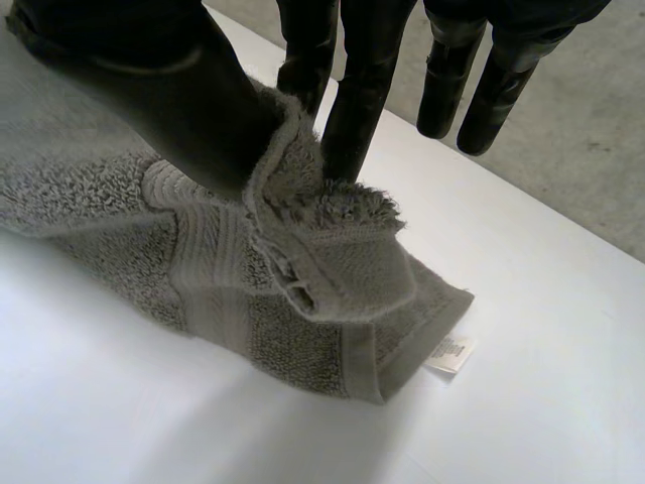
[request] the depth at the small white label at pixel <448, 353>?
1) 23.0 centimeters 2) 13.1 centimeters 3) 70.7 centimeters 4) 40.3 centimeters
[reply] 4)
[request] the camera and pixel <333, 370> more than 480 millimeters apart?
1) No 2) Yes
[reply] 1)
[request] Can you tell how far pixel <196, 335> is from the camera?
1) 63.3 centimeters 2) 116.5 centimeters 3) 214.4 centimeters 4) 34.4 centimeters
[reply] 4)
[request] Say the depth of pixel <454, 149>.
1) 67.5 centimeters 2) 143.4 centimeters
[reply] 1)
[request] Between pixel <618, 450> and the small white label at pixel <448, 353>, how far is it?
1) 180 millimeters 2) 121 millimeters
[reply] 1)
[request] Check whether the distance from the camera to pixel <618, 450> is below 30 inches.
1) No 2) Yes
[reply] 2)
